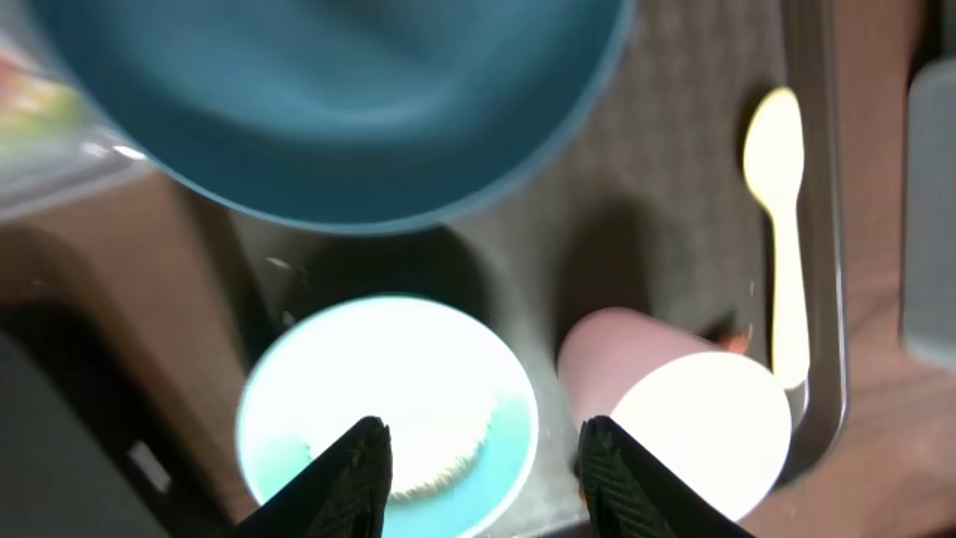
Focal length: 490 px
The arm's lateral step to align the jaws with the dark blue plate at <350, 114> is 2.2 in to the left.
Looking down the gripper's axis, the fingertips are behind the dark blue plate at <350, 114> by 5.8 in.
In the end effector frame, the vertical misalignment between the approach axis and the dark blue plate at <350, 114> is 1.6 in up.
